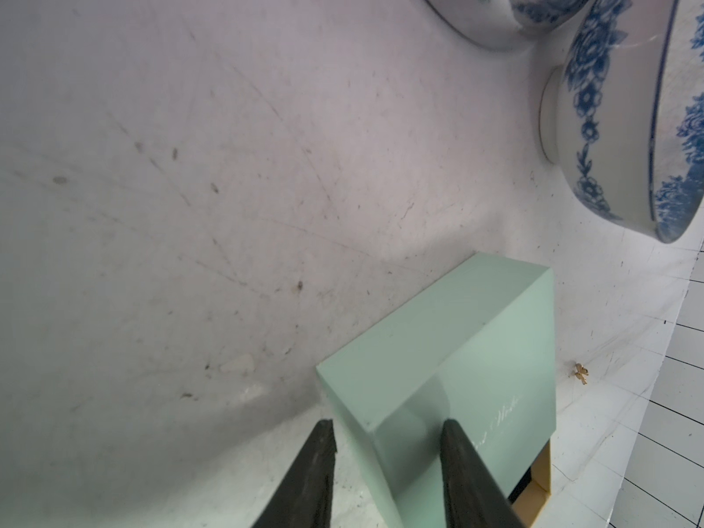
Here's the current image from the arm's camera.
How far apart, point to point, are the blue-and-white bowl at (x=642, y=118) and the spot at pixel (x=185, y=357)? Approximately 15.5 centimetres.
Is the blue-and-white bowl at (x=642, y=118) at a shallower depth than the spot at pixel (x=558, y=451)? Yes.
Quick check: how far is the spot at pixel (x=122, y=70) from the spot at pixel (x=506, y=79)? Approximately 13.5 centimetres.
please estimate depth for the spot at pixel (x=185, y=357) Approximately 8.3 centimetres.
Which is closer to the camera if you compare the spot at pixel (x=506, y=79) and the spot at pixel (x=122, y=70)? The spot at pixel (x=122, y=70).
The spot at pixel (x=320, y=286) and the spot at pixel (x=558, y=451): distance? Approximately 30.4 centimetres.
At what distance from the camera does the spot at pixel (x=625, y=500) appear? Approximately 50.8 centimetres.
